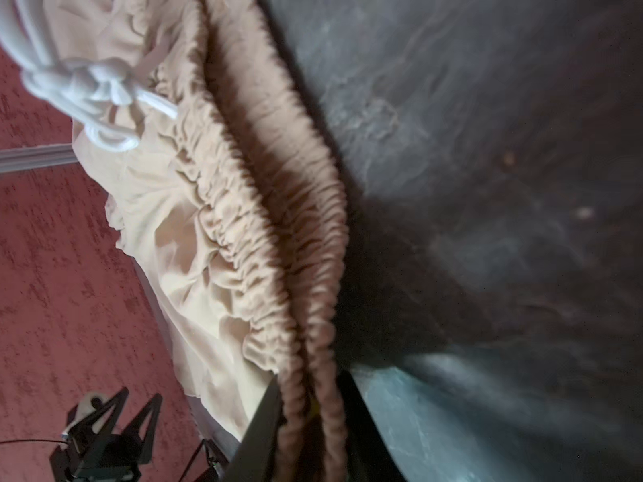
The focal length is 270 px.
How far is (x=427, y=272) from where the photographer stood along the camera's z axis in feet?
0.234

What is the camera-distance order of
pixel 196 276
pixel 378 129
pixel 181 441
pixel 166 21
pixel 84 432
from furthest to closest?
pixel 181 441 > pixel 84 432 > pixel 196 276 > pixel 166 21 > pixel 378 129

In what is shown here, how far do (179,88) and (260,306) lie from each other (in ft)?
0.257

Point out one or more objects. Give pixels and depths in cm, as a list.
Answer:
- beige shorts [281,217]: 9.1 cm

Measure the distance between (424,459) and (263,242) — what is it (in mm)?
88

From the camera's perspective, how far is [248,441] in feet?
0.198

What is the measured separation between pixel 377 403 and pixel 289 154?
0.299ft

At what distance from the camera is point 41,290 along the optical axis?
61.2cm

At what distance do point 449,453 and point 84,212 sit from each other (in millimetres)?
919

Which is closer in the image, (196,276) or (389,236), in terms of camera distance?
(389,236)

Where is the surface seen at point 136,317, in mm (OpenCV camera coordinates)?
(-501, 192, 708)

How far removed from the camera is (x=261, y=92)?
84 millimetres

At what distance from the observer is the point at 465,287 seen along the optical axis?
0.215 ft

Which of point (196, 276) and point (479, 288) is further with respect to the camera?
point (196, 276)

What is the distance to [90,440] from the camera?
0.337 m

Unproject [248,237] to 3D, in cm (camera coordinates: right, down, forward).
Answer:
(-2.5, -0.1, 9.1)

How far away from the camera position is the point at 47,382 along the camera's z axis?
0.586 metres

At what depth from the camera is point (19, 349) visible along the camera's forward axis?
0.572 meters
